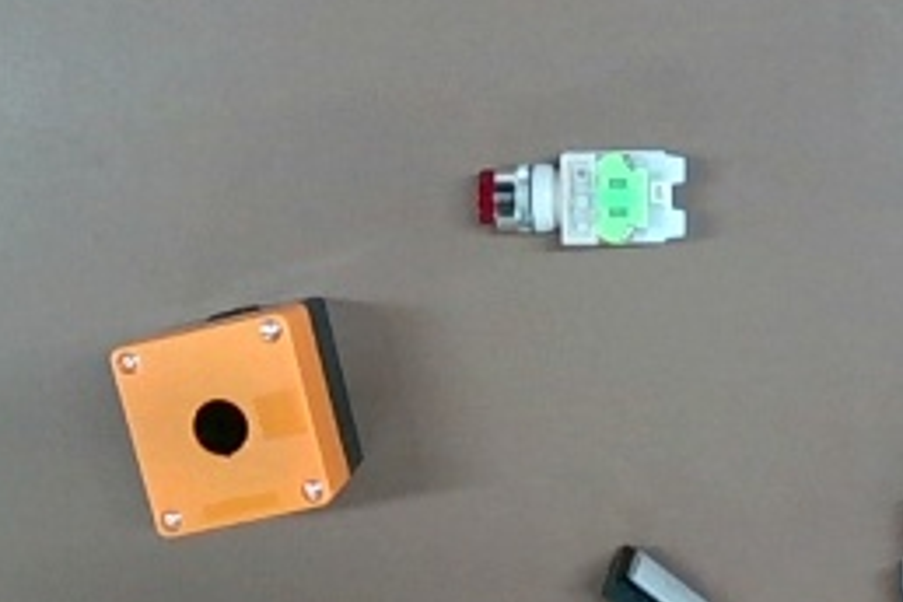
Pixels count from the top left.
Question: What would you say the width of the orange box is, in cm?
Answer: 8.3 centimetres.

